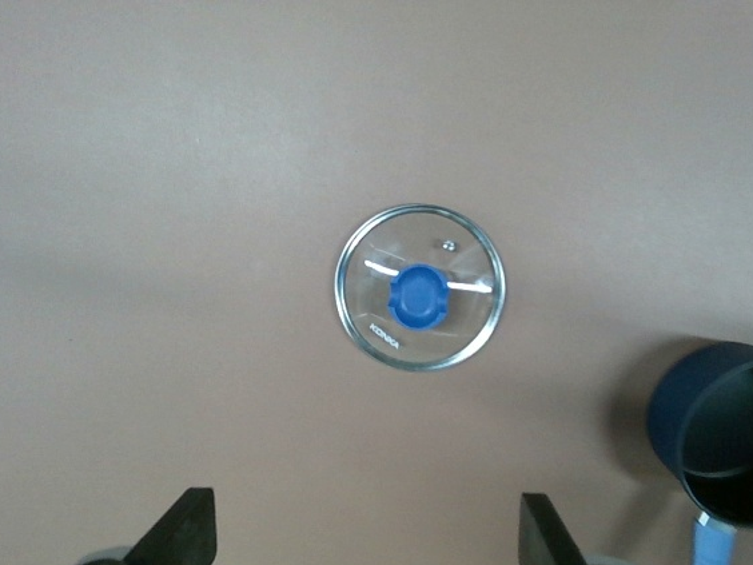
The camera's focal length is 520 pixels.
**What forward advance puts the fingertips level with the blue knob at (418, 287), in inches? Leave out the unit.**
13.0

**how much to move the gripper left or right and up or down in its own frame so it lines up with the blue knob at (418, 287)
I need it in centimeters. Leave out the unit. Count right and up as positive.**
(2.6, 7.0)

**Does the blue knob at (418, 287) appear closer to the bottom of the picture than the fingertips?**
no

